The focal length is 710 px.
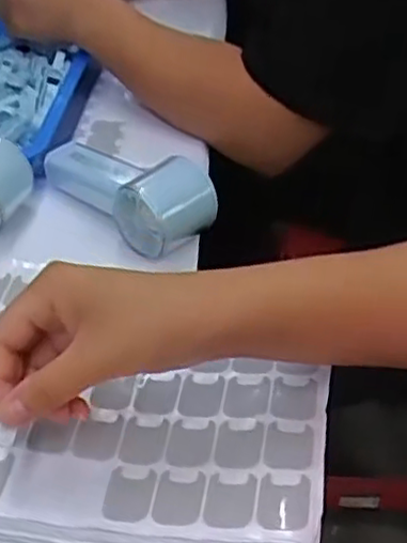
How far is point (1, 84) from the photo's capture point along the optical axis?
2.411 feet

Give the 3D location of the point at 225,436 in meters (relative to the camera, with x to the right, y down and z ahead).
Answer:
(0.012, 0.090, 0.377)

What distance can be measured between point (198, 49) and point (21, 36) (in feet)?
0.700

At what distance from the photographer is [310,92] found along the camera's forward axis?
3.336ft

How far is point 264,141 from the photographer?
0.688 metres

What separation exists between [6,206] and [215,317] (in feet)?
0.904

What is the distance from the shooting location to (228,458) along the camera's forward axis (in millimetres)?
364

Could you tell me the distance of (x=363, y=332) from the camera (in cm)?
37.1

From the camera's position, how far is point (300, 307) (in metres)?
0.352

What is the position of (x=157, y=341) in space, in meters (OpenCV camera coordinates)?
(-0.022, 0.034, 0.335)

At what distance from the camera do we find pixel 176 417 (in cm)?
39.4

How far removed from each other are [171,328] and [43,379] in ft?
0.218

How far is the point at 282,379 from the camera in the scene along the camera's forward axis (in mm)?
407

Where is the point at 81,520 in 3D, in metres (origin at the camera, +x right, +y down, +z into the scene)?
(-0.061, 0.125, 0.340)

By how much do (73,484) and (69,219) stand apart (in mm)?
279

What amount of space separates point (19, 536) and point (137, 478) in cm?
6.7

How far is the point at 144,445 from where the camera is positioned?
1.243ft

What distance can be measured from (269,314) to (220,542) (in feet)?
0.365
